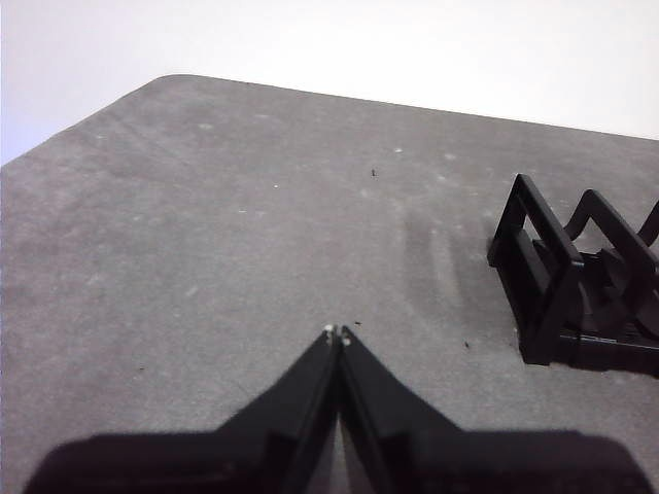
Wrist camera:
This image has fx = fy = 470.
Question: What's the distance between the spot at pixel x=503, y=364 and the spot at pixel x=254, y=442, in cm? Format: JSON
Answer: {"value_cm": 27}

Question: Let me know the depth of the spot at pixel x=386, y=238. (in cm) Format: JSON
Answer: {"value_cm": 40}

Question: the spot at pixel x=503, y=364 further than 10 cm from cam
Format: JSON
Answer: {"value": true}

